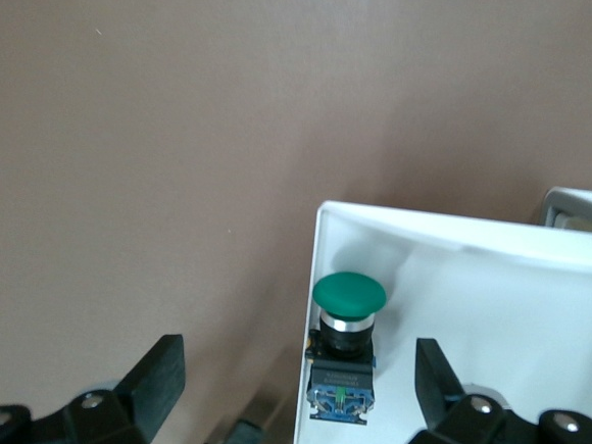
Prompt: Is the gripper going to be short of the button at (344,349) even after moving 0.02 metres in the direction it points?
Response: yes

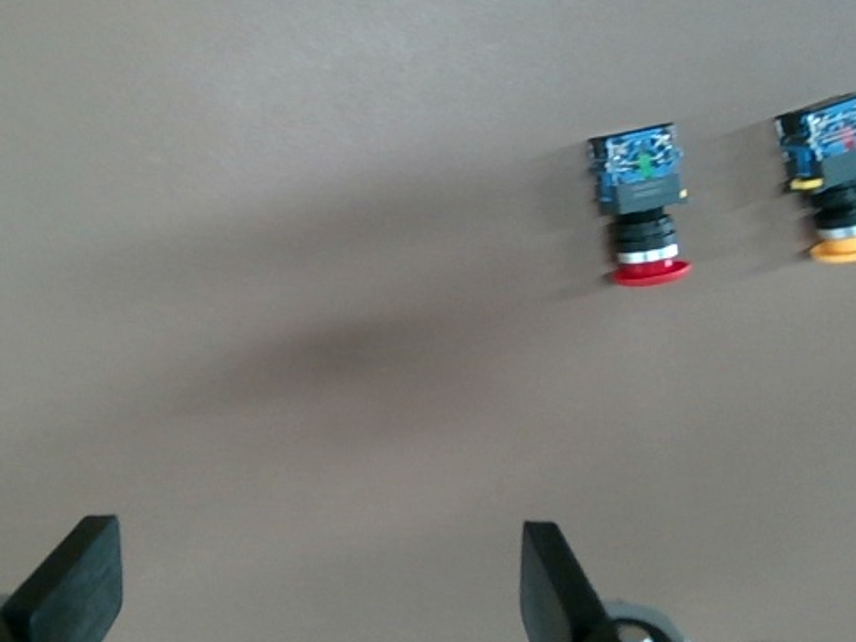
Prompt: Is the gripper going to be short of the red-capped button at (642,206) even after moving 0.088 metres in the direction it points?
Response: yes

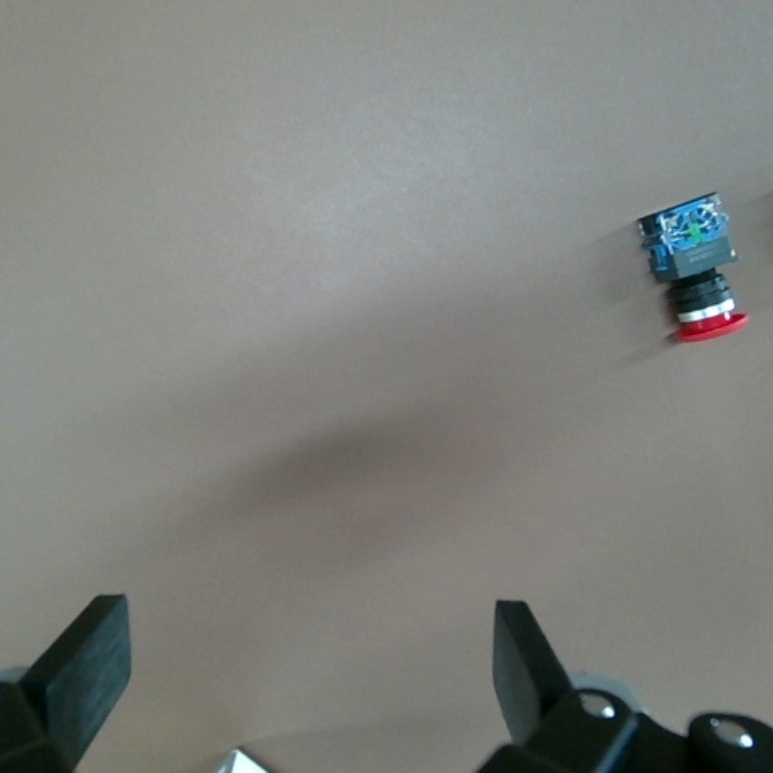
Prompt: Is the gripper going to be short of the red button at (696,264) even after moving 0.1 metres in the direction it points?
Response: yes

